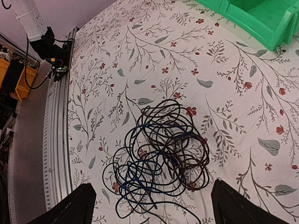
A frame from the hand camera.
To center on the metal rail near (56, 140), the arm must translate left.
